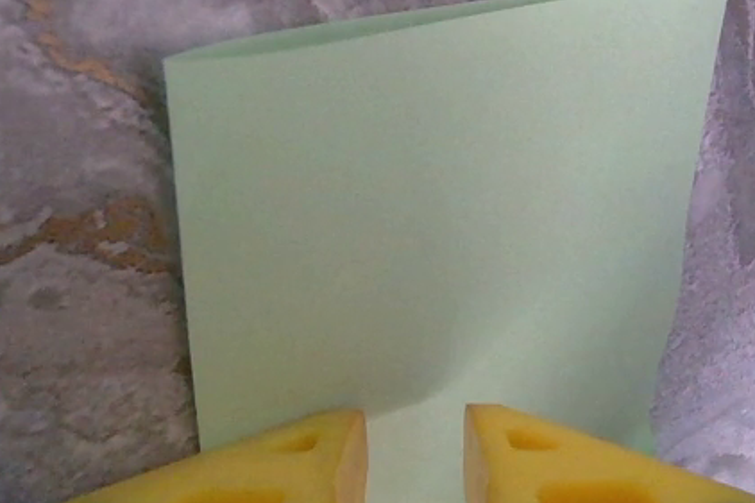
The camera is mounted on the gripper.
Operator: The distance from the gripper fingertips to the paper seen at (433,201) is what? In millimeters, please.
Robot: 33 mm
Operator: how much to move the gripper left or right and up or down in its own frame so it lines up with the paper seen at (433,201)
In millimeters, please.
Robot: 3 mm to the right; 32 mm up
